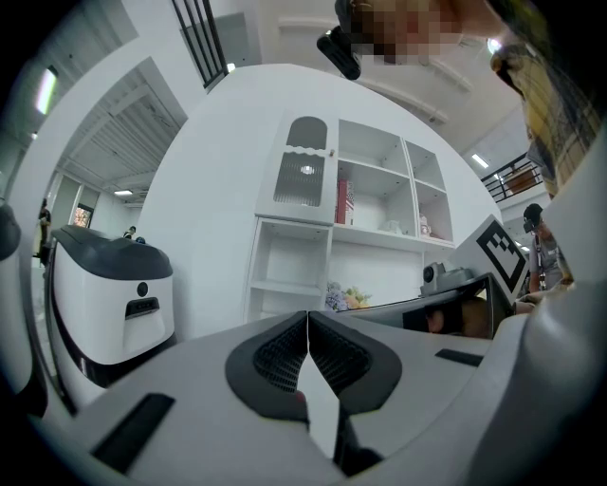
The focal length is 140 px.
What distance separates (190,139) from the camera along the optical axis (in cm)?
88.6

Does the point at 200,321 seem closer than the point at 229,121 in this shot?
Yes

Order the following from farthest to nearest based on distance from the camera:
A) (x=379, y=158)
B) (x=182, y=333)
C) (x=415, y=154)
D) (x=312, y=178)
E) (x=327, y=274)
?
(x=379, y=158) → (x=415, y=154) → (x=182, y=333) → (x=312, y=178) → (x=327, y=274)

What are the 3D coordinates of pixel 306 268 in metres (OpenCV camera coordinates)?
(0.011, 0.131, 0.732)

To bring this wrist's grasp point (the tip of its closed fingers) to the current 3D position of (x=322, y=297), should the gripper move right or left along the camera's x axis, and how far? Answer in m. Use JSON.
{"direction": "right", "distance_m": 0.056}

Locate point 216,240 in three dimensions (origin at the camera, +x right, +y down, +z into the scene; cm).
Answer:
(-50.2, -1.3, 74.5)

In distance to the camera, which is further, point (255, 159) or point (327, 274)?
point (255, 159)

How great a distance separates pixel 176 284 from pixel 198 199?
21.62 inches

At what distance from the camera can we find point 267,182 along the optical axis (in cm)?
53.4

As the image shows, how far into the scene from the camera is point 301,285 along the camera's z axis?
24.61 inches

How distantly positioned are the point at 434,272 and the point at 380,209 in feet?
2.649

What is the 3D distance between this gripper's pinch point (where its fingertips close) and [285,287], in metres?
0.417

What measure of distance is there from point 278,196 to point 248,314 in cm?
44.9

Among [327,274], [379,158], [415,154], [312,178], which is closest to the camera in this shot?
[327,274]

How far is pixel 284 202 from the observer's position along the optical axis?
1.704 ft

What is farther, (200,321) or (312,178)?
(200,321)

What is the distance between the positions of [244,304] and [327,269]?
32.0 centimetres

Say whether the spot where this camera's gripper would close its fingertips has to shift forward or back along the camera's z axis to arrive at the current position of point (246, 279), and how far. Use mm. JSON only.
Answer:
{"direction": "forward", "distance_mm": 365}

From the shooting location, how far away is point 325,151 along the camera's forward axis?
57.1 cm

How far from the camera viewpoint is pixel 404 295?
2.441 feet

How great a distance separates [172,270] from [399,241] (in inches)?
42.98

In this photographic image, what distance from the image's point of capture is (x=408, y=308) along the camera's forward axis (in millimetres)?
78

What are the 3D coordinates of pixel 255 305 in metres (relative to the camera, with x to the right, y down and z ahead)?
(-0.204, 0.260, 0.552)

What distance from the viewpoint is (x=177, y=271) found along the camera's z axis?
701 mm

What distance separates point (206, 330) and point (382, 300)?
102.3cm

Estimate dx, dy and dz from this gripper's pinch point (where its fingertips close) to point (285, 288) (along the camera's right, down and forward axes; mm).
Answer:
(-74, 106, 380)

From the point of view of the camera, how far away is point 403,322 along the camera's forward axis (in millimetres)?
76
